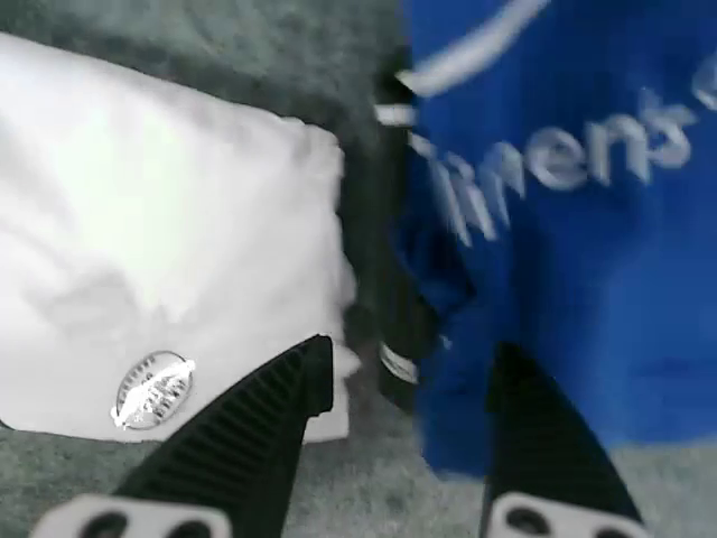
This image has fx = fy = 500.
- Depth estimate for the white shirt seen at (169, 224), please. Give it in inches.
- About 6.0 in
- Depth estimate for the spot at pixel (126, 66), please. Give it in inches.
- About 6.2 in
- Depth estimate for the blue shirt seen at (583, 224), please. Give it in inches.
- About 4.7 in
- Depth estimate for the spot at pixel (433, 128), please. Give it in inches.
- About 4.8 in
